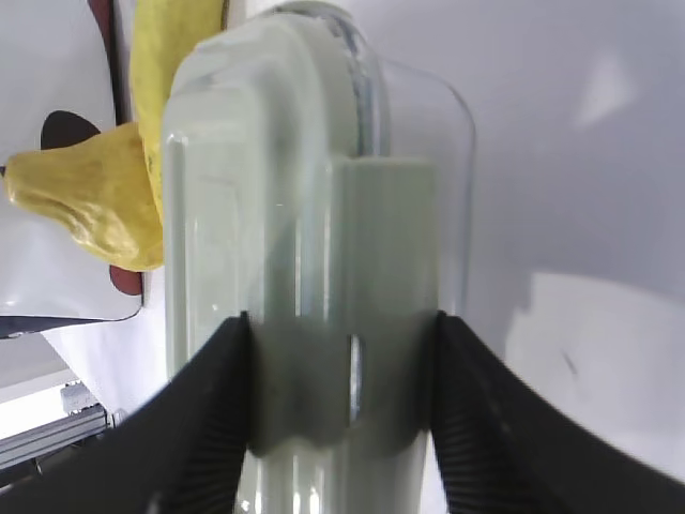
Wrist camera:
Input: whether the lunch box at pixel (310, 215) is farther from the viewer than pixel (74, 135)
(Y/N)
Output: N.
